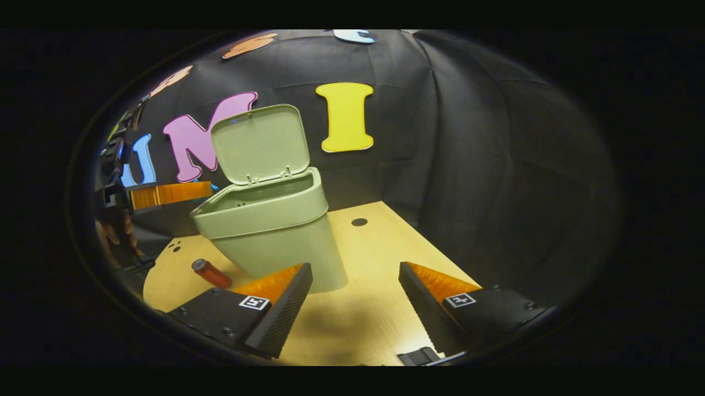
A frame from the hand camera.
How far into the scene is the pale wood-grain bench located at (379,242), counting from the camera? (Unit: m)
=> Close to 0.457 m.
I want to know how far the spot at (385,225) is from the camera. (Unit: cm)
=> It's about 52.9 cm away.
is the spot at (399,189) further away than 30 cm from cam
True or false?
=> true
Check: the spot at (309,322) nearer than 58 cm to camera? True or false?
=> true
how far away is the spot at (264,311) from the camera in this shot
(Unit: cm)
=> Roughly 6.0 cm from the viewpoint.
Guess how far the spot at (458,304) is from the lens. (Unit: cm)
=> It's about 5.8 cm away.
